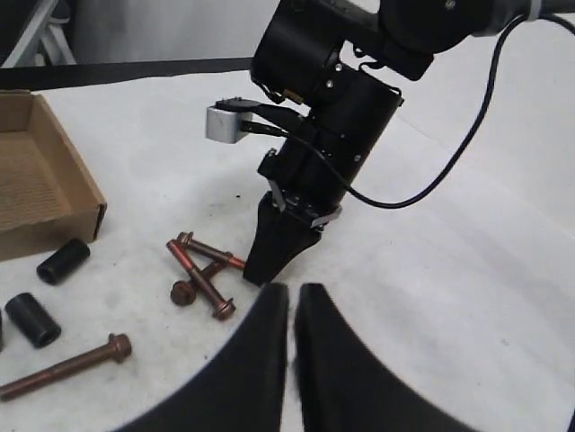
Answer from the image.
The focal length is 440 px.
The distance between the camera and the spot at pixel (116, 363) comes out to 11.3 in.
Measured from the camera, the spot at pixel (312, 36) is 11.2 in away.
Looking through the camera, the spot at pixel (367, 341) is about 15.0 in away.
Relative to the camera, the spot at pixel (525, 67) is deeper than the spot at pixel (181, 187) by 7.7 in.
